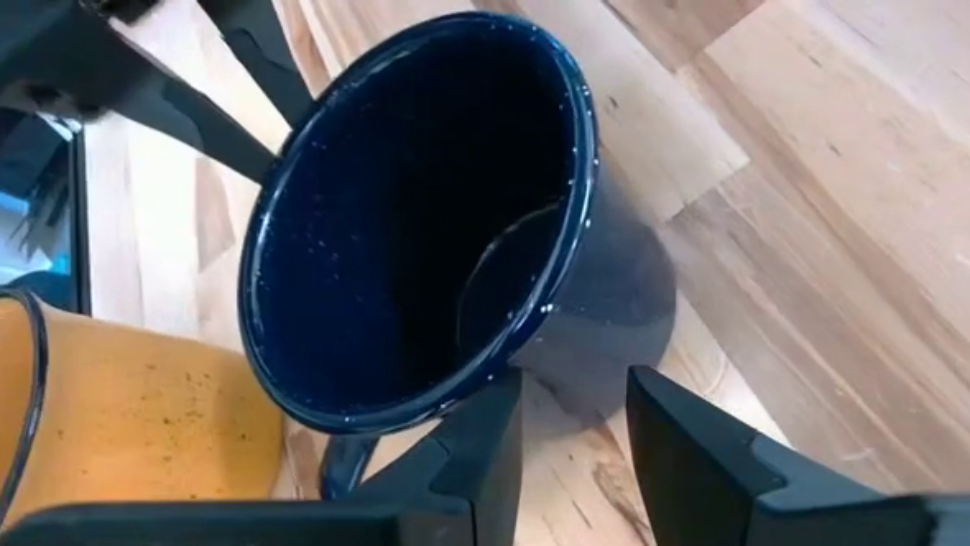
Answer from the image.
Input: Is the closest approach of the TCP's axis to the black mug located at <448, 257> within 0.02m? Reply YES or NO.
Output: NO.
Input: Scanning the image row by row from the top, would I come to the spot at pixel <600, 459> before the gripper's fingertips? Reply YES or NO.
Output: NO.
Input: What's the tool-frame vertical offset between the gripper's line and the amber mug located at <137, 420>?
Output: Down: 0.048m.
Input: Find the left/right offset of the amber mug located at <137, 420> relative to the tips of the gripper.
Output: Left: 0.147m.
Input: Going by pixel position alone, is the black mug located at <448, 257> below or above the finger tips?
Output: Above.
